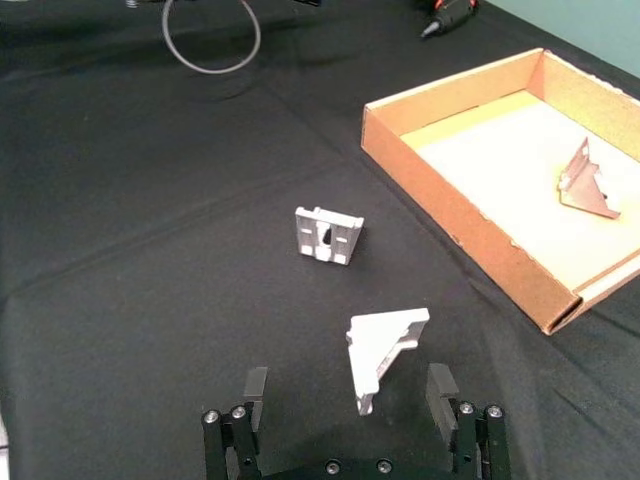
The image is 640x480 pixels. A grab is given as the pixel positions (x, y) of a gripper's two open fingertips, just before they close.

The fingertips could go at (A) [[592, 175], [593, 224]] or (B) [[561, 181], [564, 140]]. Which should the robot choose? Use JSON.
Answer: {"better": "A", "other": "finger_hits_object"}

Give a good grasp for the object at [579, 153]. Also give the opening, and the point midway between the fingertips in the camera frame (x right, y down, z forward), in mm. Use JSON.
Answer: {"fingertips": [[546, 185], [626, 199]], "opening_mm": 56, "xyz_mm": [195, -35, 285]}

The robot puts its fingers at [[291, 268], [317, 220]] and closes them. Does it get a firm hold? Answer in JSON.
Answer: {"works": true}

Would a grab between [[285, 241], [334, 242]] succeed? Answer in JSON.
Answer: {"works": false, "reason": "finger_hits_object"}

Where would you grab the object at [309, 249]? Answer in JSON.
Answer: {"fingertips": [[271, 229], [378, 269]]}

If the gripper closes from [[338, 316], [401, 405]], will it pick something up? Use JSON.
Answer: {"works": true}

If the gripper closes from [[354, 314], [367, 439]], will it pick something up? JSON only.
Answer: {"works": true}

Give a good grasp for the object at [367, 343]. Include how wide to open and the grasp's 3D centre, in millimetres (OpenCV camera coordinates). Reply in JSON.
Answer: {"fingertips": [[326, 336], [407, 378]], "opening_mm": 49, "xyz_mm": [25, 63, 213]}

